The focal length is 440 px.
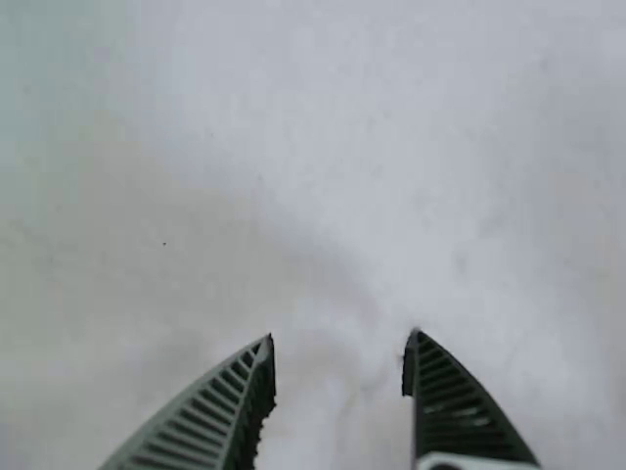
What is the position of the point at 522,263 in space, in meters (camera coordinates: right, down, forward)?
(0.071, 0.009, 0.150)

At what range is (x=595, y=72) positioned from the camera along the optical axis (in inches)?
5.96

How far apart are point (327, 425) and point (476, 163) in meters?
0.101

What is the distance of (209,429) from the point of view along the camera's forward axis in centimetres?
9.0

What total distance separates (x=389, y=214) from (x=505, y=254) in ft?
0.136

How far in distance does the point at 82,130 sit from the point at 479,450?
0.141 meters

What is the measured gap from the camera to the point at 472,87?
149 mm

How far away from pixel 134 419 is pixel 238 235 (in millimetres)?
68

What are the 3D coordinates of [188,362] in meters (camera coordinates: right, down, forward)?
(-0.041, 0.041, 0.144)

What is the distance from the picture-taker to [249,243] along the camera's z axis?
5.68 inches

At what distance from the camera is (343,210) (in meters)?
0.146

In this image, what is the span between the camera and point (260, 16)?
145mm

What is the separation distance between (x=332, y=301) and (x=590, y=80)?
0.116 m

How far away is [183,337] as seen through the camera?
0.143 meters

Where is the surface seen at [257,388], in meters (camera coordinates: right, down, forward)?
(-0.013, 0.035, 0.104)

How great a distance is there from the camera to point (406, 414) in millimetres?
148

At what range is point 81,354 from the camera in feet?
0.465
